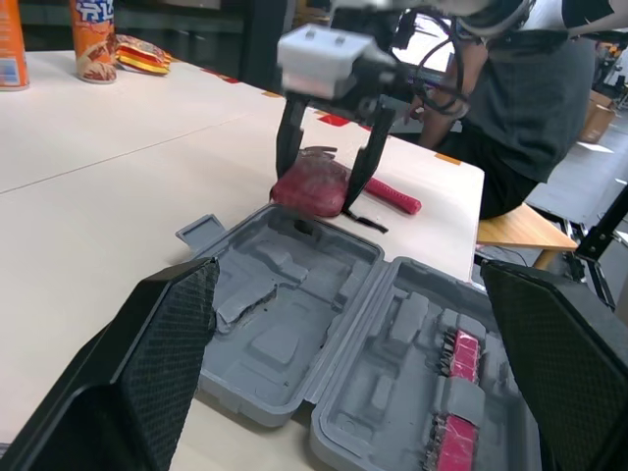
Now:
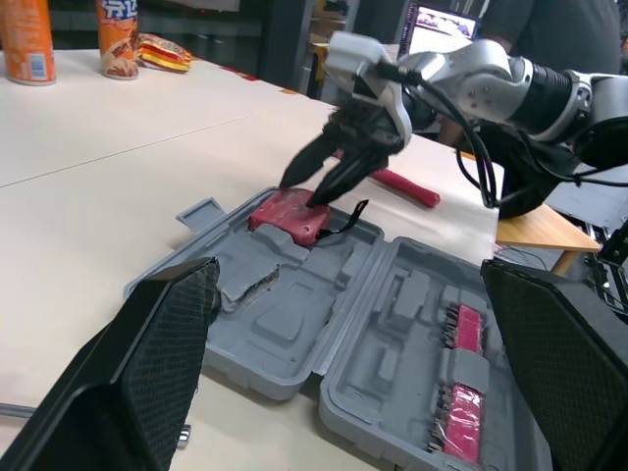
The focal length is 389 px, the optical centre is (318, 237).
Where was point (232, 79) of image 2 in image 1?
[213, 82]
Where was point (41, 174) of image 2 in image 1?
[15, 192]
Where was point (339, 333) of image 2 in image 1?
[331, 361]
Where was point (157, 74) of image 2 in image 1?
[136, 77]
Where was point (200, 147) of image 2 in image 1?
[183, 158]
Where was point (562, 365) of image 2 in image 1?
on the gripper
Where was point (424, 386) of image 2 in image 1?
[418, 413]
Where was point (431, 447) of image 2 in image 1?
out of view
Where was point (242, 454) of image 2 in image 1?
out of view
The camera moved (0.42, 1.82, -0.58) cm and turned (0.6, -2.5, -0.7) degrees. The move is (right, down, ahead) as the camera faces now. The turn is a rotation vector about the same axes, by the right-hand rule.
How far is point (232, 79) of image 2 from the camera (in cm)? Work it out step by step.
Match in image 1: (213, 82)
Lens distortion: small
Without the rotation = (213, 82) rotated by (-0.6, 2.5, 0.7) degrees = (233, 87)
Disparity in y = 87 - 79 = 8 px, too small to triangulate
Estimated depth ≈ 73.7 cm
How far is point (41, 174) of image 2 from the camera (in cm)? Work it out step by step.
Match in image 1: (15, 192)
Lens distortion: too large to triangulate
Estimated depth ≈ 33.1 cm
